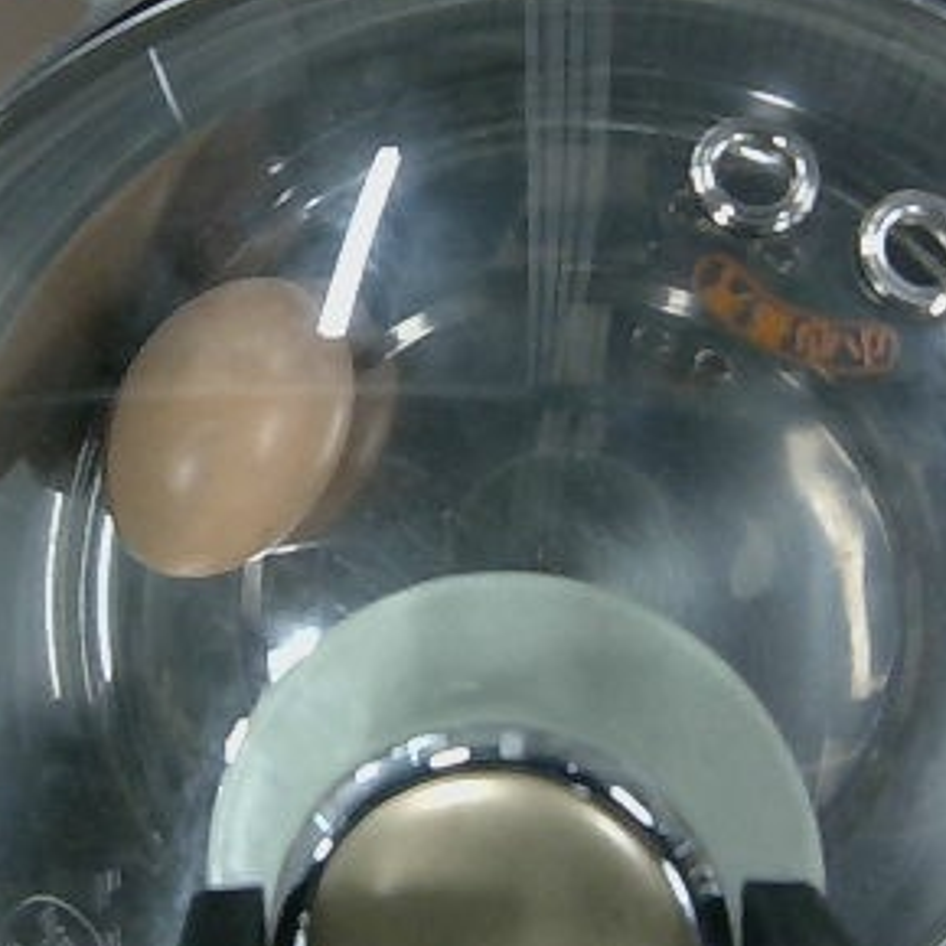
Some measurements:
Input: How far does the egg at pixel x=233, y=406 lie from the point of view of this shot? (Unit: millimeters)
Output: Its depth is about 269 millimeters.
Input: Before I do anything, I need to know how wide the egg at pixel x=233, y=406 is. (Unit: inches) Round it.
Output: 2 inches wide.
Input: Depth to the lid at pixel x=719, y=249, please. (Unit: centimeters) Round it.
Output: Estimated at 26 centimeters.
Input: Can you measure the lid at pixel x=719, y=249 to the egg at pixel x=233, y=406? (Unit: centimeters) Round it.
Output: That's roughly 9 centimeters.
